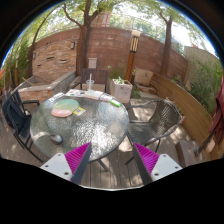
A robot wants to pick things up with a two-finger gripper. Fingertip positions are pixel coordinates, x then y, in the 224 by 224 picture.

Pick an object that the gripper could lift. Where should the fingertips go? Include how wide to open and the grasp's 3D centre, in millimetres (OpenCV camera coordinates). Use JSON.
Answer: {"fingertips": [[55, 147], [60, 134]], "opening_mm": 87, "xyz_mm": [-290, 154, 382]}

